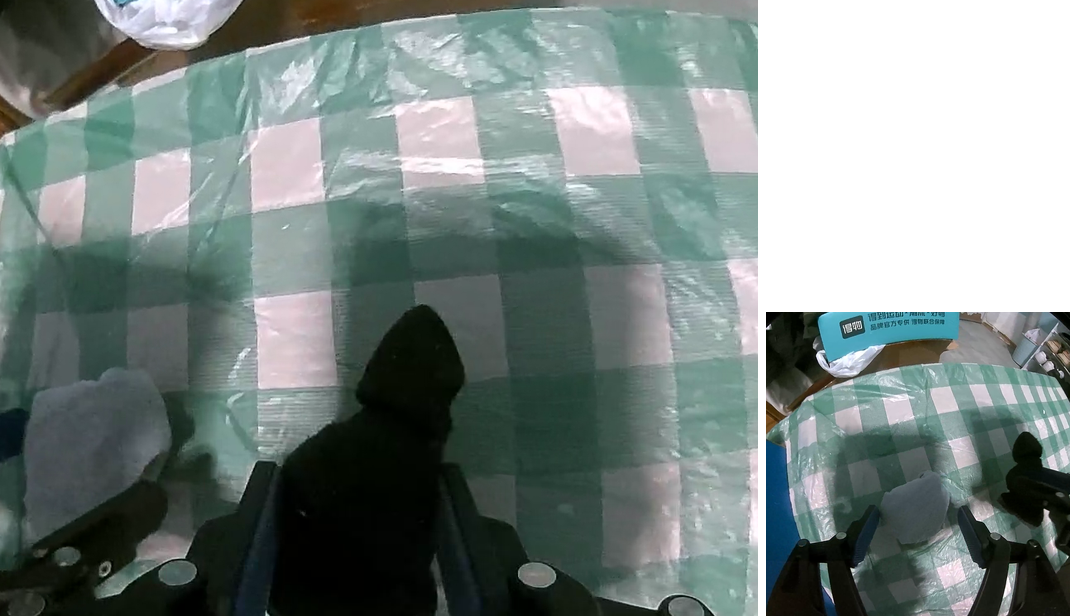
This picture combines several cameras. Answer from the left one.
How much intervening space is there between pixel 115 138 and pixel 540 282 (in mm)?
193

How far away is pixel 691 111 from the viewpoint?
0.531 ft

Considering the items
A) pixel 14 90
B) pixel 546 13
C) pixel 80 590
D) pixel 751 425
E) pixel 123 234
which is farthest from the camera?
pixel 14 90

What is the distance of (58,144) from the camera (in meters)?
0.21

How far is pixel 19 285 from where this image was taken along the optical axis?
7.88 inches

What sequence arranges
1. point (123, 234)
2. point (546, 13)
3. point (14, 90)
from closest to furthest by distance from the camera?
point (546, 13) < point (123, 234) < point (14, 90)

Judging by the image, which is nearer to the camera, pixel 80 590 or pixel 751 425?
pixel 80 590

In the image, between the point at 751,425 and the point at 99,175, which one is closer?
the point at 751,425

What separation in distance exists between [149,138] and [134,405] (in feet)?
0.39

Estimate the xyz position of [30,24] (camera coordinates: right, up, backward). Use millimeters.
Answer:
(-469, 405, -502)

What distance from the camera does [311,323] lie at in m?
0.18

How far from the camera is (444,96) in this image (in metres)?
0.18

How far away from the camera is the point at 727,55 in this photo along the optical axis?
0.16 m

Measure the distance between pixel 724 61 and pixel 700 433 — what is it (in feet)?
0.49

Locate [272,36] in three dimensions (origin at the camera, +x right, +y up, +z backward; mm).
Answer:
(-95, 253, -419)

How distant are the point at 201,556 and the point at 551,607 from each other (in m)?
0.06

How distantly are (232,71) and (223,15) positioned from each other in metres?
0.20

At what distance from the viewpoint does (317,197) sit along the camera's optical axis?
18.9cm

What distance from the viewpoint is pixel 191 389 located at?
18.4 cm

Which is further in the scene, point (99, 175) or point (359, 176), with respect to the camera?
point (99, 175)

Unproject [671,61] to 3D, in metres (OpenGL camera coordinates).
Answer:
(0.117, 0.100, -0.162)

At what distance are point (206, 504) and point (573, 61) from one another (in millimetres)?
218

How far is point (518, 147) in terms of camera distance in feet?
0.58
